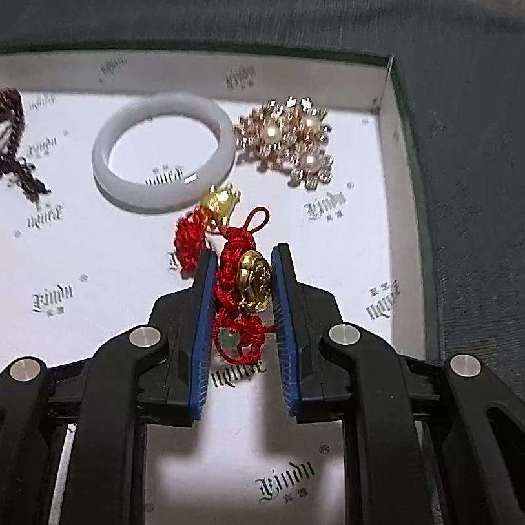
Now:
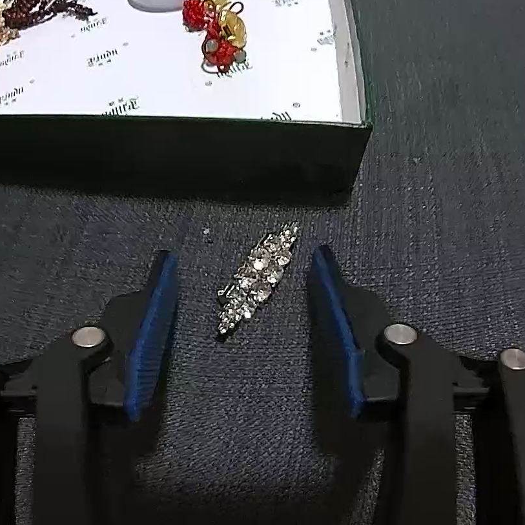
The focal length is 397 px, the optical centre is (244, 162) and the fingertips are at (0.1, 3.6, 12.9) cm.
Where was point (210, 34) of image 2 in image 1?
[221, 305]
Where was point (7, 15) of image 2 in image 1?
out of view
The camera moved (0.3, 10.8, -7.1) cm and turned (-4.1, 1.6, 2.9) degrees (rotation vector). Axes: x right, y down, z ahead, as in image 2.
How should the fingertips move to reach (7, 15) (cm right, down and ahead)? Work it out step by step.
Match in image 1: out of view, so can't triangulate
Depth ≈ 24.3 cm
Right of the camera ≈ -17.7 cm
Down from the camera ≈ -11.0 cm
Offset = (right, down, depth) - fingertips = (-17.7, -11.0, 24.3) - (0.1, 3.6, 12.9) = (-17.8, -14.6, 11.4) cm
If I closed now, would that point be between the fingertips? no
